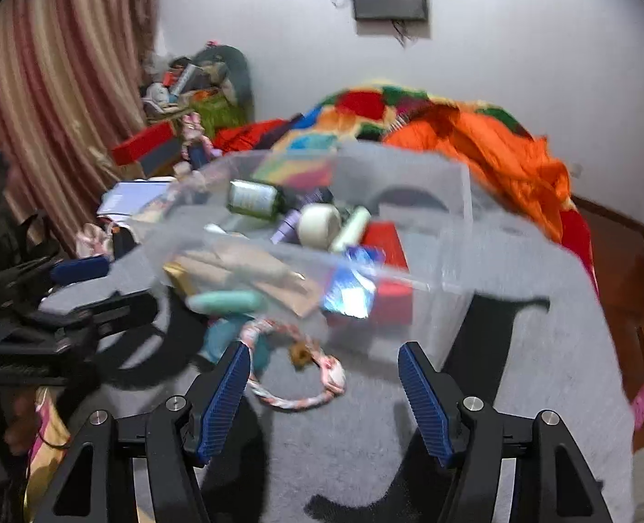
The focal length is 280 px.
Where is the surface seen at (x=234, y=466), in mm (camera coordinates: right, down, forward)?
(-46, 107, 114)

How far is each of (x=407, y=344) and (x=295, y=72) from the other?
1.90 m

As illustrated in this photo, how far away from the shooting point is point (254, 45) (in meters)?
1.43

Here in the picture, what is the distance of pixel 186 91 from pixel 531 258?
2011 millimetres

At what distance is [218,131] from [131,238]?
3.043 feet

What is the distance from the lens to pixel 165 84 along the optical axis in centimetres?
150.9

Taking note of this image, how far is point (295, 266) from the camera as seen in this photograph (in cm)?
14.0

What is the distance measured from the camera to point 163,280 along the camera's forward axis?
23.9 centimetres

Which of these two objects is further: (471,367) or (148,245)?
(148,245)

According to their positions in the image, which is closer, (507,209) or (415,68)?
(507,209)

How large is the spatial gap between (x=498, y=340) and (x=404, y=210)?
0.500ft

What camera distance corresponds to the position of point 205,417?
6.8cm

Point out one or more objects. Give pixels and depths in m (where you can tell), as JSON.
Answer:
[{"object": "red box", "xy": [385, 244]}, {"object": "teal ring", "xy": [220, 340]}, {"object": "blue packet", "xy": [353, 289], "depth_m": 0.134}]

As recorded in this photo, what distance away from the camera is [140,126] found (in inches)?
58.89

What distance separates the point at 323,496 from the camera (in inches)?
3.99

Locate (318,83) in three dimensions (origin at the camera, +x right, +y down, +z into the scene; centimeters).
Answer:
(-2.3, -113.3, 154.9)

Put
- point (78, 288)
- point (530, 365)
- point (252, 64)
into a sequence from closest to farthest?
1. point (530, 365)
2. point (78, 288)
3. point (252, 64)

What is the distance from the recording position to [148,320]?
0.441 ft
